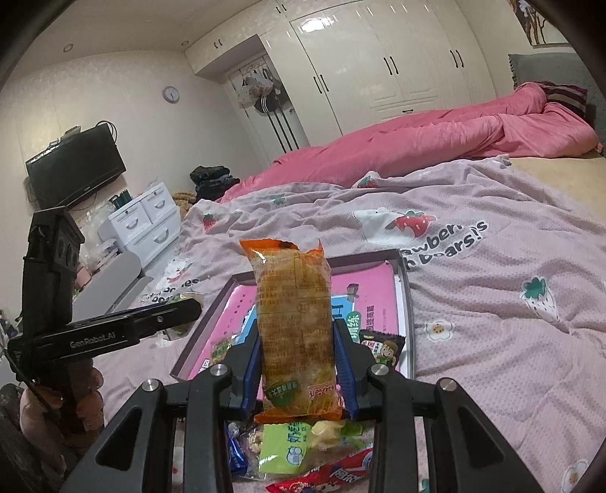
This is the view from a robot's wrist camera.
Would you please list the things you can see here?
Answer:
I can see a gripper, a long packaged snack, several other snack packets, a tray, a bed with a pink quilt, a television, a wall clock, white drawers and white cupboards.
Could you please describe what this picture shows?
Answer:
A black gripper is positioned around a long packaged snack over a tray of other snacks on a bed, in a bedroom with white cupboards and a wall-mounted television.
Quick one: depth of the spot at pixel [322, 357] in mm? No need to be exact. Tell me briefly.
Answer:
In this image, the depth of the spot at pixel [322, 357] is roughly 105 millimetres.
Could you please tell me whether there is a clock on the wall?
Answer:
Yes, there is a small round clock on the wall.
